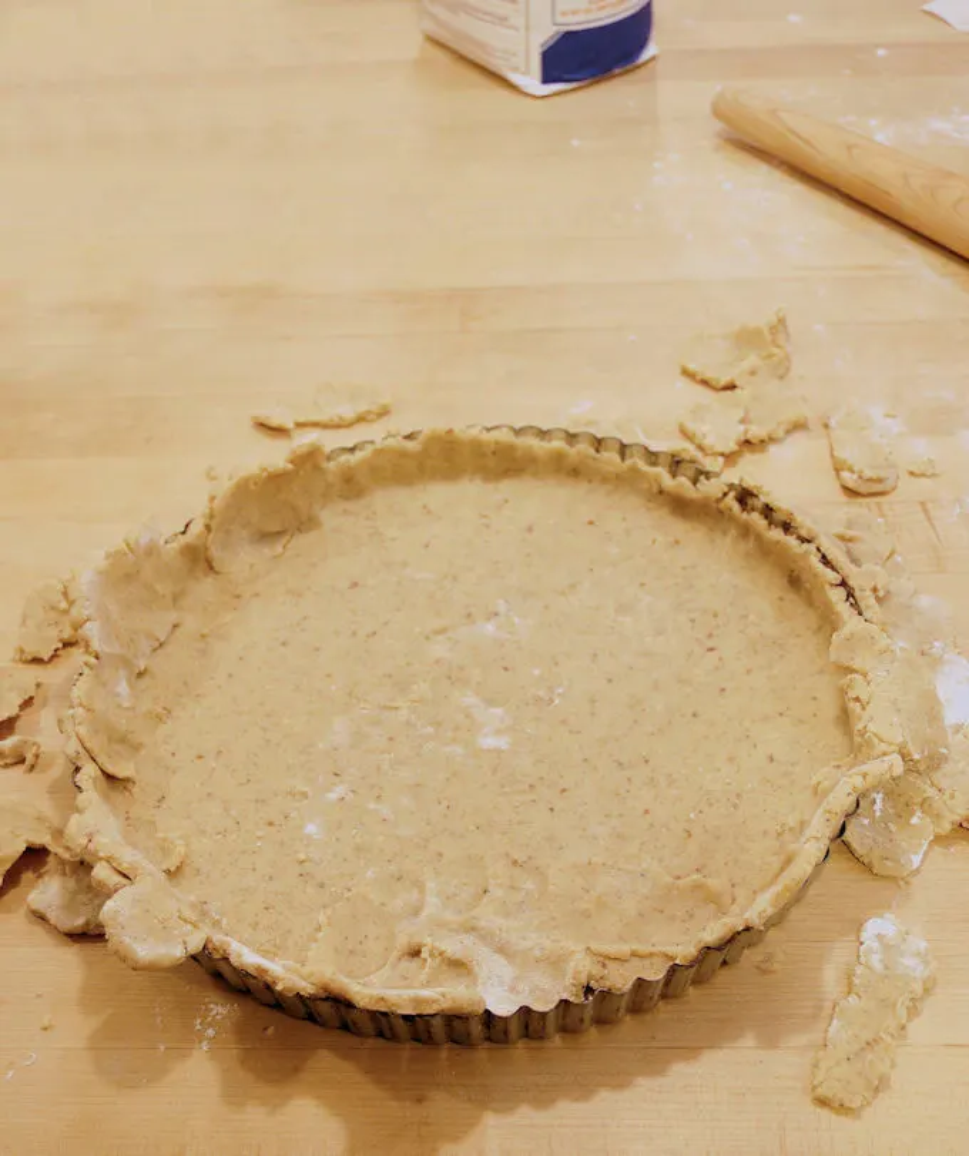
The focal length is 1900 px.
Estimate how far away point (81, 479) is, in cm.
76.3
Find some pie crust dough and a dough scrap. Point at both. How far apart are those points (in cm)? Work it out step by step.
Pie crust dough: pixel (470, 720), depth ≈ 62.6 cm
Dough scrap: pixel (872, 1015), depth ≈ 58.1 cm
Gap across the image ≈ 15.1 cm
Depth gap = 62.6 − 58.1 = 4.5 cm
Distance = √(gap across the image² + depth gap²) = √(15.1² + 4.5²) = 15.8 cm
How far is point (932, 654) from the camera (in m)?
0.67
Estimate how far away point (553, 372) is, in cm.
80.3
